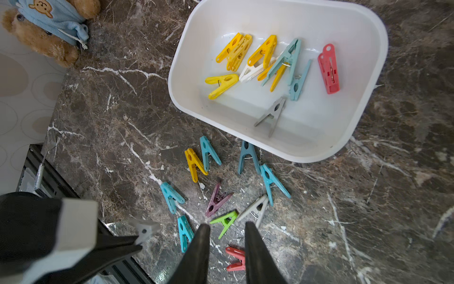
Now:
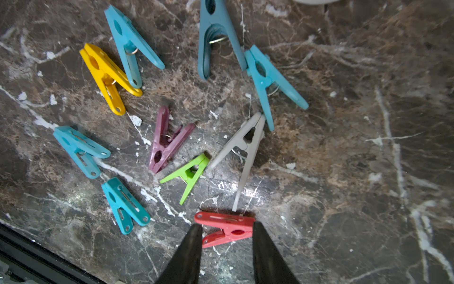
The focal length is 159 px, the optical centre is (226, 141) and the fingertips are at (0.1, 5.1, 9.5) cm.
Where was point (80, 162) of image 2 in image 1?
[168, 202]
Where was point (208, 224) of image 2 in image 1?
[232, 255]
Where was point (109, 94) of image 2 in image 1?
[193, 171]
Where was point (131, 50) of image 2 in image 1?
[207, 154]
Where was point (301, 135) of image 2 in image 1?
[289, 210]
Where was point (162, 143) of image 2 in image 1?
[214, 201]
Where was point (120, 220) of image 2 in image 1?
[182, 242]
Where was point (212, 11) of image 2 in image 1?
[247, 148]
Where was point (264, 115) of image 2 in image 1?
[268, 197]
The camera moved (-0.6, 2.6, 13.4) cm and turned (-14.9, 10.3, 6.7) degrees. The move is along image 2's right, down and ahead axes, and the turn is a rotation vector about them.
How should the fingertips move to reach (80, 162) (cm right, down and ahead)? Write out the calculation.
Same point in image 1: (168, 202)
Lens distortion: small
Without the rotation = (168, 202) rotated by (14.9, -10.3, -6.7) degrees = (144, 169)
Parallax in x = 144 - 80 = 64 px
Pixels from centre = 144 - 226 = -82 px
Depth = (focal length * move right - pixels from centre * move ahead) / parallax = (159 * (-0.6) - (-82) * 13.4) / 64 = (-95.4 - (-1098.8)) / 64 = 1003.4 / 64 = 15.7 cm
Right of the camera = (x - centre x) * depth / focal length = (80 - 226) * 15.7 / 159 = -14.4 cm
Down from the camera = (y - centre y) * depth / focal length = (162 - 141) * 15.7 / 159 = 2.1 cm
Offset = (right, down, depth) - fingertips = (-14.4, 2.1, 15.7) - (0.1, 5.1, 9.5) = (-14.5, -3.0, 6.2) cm
Between the fingers? no
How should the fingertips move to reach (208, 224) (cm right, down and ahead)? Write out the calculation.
Same point in image 1: (232, 255)
Lens distortion: small, but non-square pixels can throw off triangulation
Depth by eye ≈ 14.2 cm
Right of the camera ≈ -1.5 cm
Down from the camera ≈ 6.9 cm
Offset = (right, down, depth) - fingertips = (-1.5, 6.9, 14.2) - (0.1, 5.1, 9.5) = (-1.6, 1.8, 4.7) cm
Between the fingers? no
